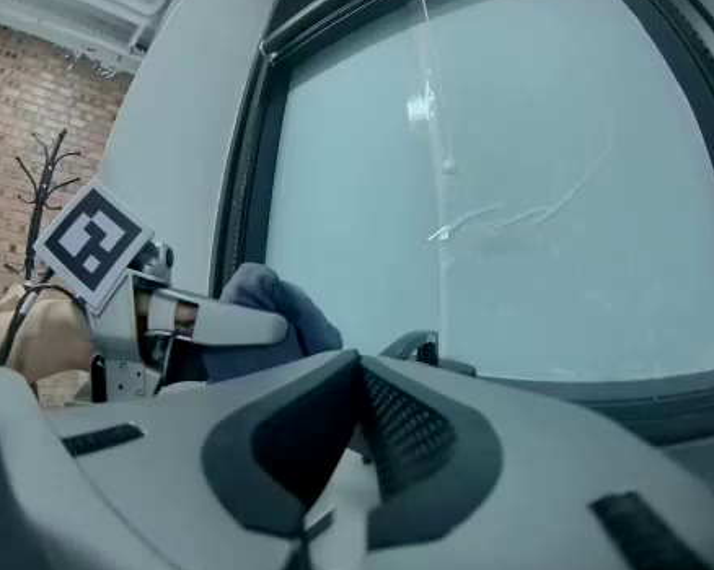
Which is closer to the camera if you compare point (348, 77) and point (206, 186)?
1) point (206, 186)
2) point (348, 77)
2) point (348, 77)
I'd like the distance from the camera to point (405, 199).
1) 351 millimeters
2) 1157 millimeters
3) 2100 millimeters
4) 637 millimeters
1) 351 millimeters
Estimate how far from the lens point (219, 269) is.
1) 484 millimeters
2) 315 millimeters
1) 484 millimeters
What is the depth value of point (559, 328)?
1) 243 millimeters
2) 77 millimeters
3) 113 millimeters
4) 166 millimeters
1) 243 millimeters
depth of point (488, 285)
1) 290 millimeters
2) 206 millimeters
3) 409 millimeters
1) 290 millimeters
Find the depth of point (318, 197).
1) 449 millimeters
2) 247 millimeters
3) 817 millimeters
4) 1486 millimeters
1) 449 millimeters
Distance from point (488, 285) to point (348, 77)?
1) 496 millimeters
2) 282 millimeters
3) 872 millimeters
1) 496 millimeters
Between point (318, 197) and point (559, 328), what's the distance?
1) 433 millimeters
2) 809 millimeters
1) 433 millimeters
